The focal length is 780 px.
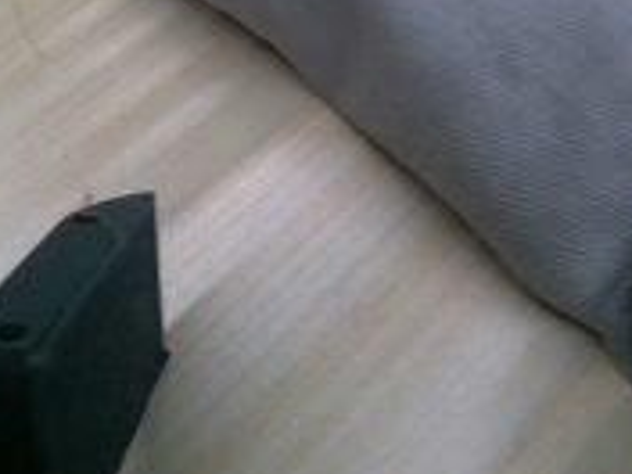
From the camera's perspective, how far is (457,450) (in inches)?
4.05

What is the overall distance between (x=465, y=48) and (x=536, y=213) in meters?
0.03

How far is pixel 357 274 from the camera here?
0.11 metres

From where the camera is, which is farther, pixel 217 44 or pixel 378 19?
pixel 217 44

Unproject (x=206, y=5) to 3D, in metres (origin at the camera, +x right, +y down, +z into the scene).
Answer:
(-0.019, -0.041, 0.136)

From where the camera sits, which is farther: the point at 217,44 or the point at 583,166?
the point at 217,44

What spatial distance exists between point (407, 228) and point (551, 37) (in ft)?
0.11

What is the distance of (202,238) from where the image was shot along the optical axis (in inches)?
4.57

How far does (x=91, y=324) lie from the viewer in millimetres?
73

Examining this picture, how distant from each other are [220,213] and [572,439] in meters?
0.06

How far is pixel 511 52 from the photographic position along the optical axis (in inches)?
4.17

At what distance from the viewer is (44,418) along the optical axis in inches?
2.56

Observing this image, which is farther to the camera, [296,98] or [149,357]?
[296,98]

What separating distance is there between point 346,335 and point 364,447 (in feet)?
0.05

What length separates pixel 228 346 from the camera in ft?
0.36

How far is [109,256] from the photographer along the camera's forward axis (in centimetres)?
7.8

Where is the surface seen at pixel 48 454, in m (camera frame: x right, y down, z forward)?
(-0.022, 0.018, 0.066)

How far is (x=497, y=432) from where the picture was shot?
0.10 m

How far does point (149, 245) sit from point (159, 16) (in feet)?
0.20

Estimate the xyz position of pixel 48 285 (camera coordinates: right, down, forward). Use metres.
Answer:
(-0.025, 0.004, 0.073)
